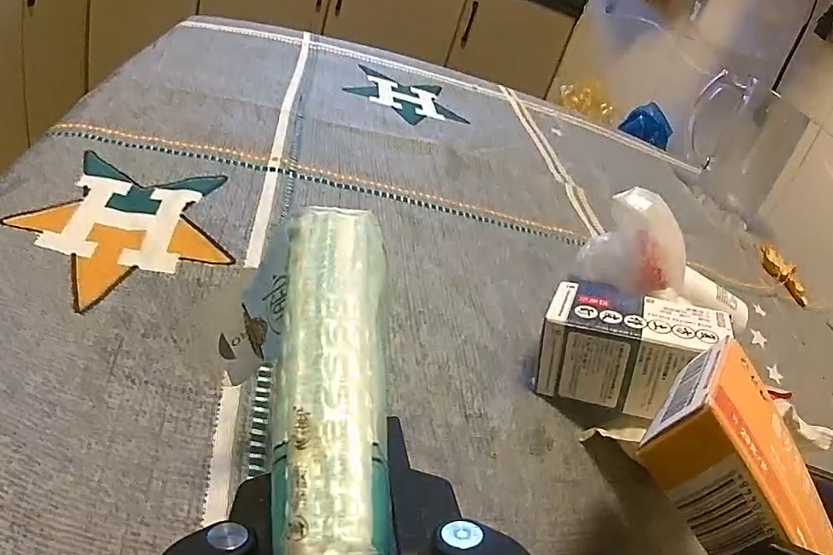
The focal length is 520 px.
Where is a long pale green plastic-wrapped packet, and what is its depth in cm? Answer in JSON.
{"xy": [331, 505], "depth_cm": 7.0}
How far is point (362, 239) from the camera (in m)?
0.104
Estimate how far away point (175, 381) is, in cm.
15.9
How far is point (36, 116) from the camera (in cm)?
116.4
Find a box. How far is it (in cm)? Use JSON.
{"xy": [614, 348], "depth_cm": 17.1}
